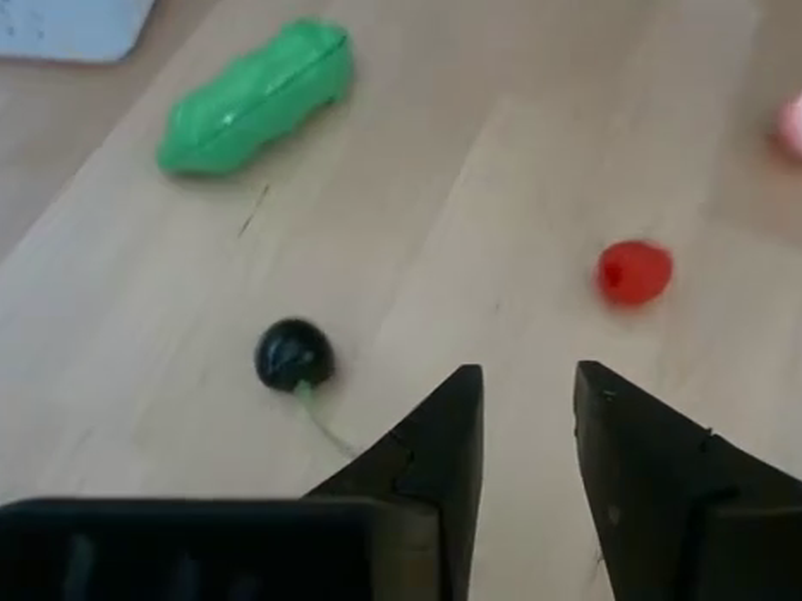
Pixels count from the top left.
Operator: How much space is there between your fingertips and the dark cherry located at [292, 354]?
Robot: 88 millimeters in a straight line.
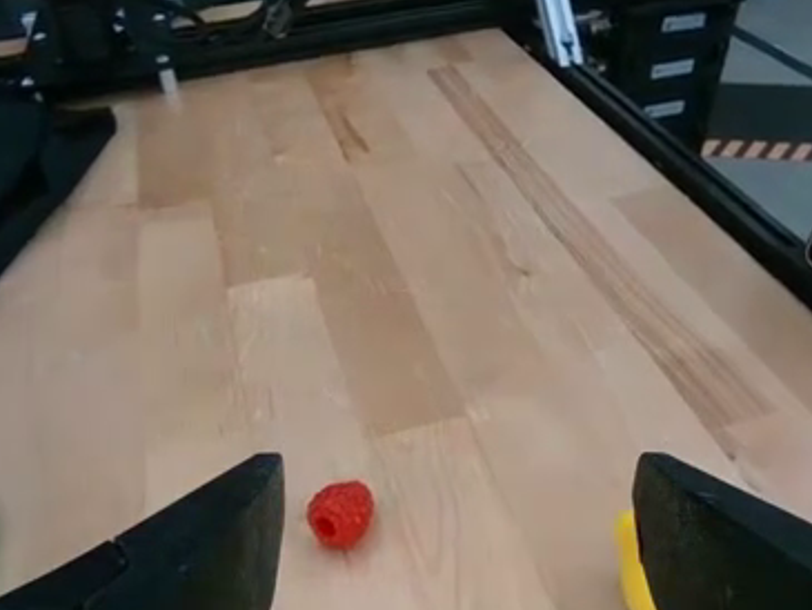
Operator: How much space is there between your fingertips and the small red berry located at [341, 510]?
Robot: 163 millimeters in a straight line.
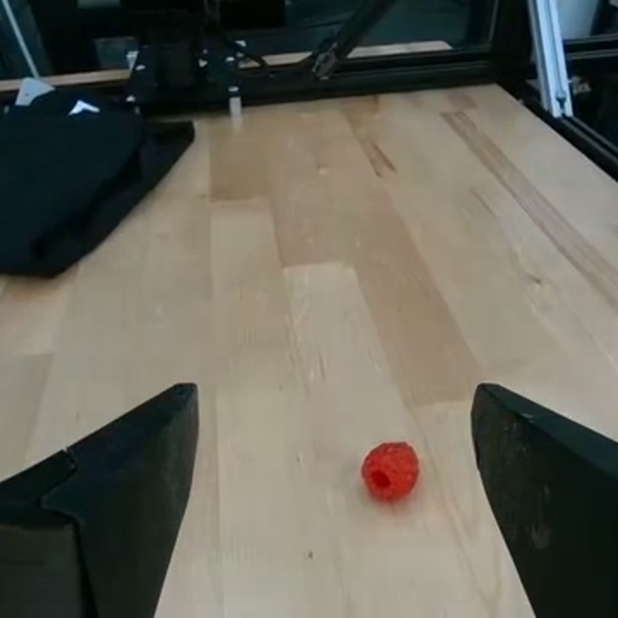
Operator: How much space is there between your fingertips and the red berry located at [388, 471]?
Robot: 134 millimeters in a straight line.
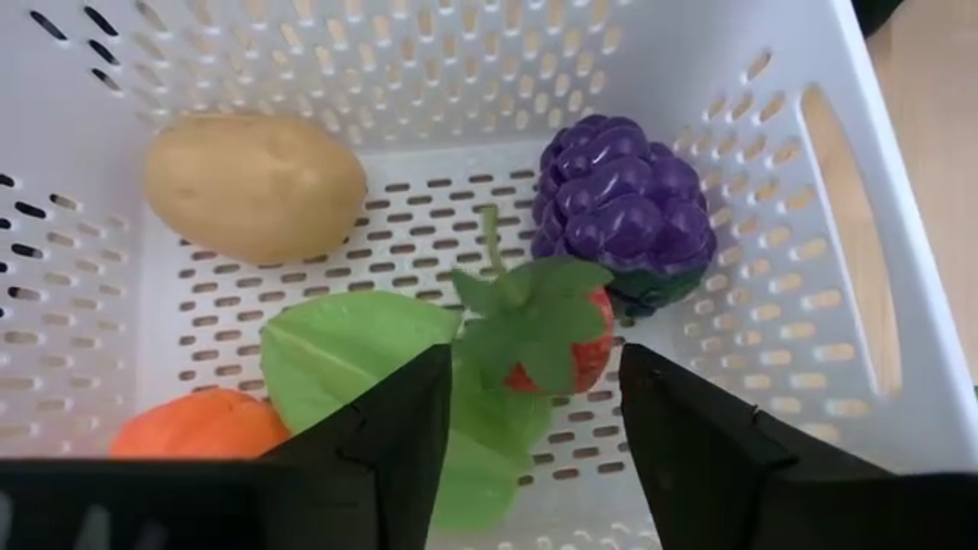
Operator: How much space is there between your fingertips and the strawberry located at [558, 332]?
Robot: 9 millimeters in a straight line.
